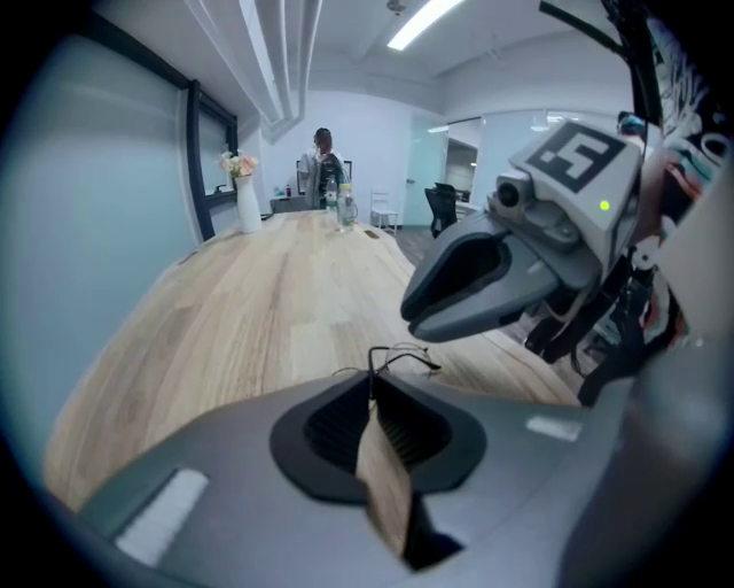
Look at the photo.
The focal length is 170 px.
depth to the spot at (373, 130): 2.7 m.
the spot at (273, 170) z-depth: 2.6 m.
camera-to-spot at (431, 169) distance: 3.4 m.
